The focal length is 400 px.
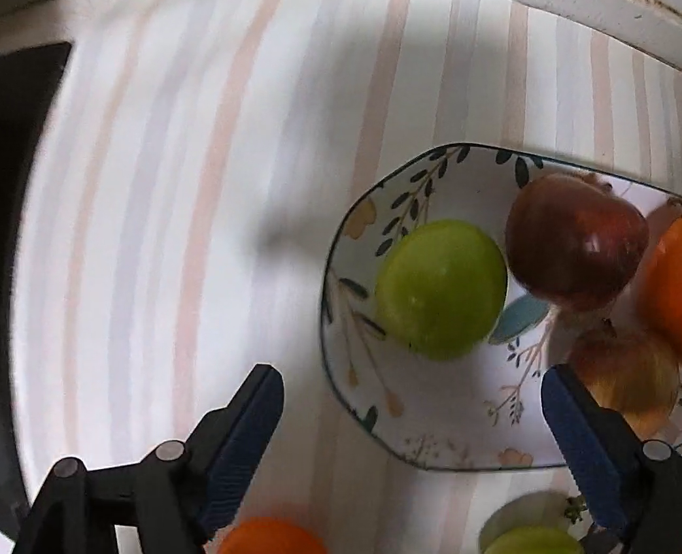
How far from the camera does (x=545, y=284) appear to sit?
14.7cm

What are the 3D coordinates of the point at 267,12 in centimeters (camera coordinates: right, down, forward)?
(-5.2, -16.0, 20.6)

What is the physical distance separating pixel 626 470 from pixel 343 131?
19.3 centimetres

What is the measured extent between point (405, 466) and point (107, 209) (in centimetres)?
22.0

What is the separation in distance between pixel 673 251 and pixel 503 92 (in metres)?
0.13

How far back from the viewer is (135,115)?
206 millimetres

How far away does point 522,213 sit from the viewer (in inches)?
5.86

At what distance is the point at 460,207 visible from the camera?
18.7 cm

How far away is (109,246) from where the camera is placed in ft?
0.67

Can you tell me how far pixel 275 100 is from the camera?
8.03 inches

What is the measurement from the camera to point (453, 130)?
20.1 cm

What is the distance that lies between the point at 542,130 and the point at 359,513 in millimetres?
243

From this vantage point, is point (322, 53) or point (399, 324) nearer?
point (399, 324)

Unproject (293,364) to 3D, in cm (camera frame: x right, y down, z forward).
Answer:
(-2.5, 4.4, 20.0)

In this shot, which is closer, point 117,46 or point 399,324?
point 399,324

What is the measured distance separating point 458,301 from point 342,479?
4.81 inches

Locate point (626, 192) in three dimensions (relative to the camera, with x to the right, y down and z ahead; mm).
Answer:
(152, -46, 173)

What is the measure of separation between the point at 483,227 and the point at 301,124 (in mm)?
110

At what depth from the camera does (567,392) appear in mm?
89

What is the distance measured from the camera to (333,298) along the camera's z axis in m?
0.17
